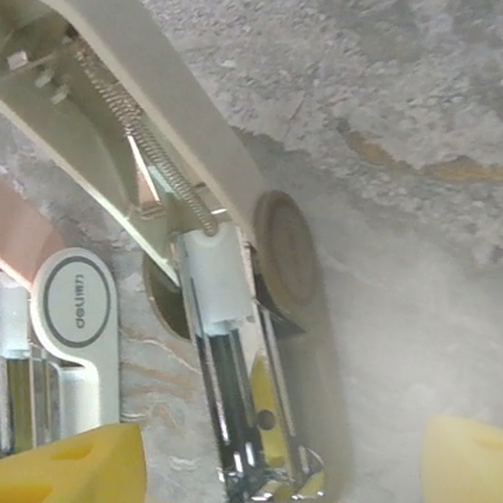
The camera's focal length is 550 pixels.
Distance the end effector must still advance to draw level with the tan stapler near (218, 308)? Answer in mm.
~18 millimetres
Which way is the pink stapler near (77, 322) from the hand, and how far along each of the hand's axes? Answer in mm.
left by 46 millimetres, up by 1 millimetre and forward by 36 millimetres
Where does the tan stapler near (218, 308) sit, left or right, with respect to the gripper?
left
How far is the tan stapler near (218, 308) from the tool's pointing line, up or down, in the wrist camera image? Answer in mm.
up by 16 millimetres
